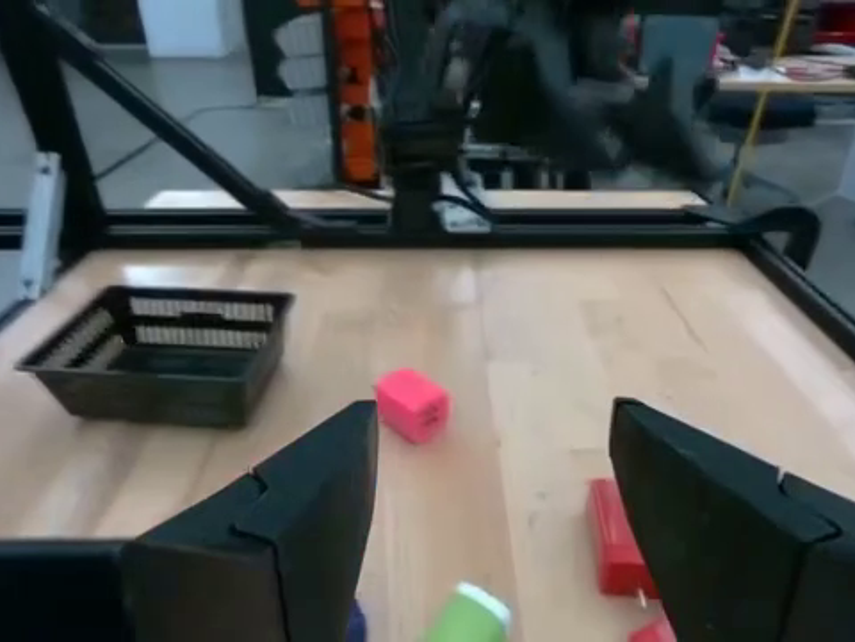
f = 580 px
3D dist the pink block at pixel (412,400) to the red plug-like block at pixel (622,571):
6.3 inches
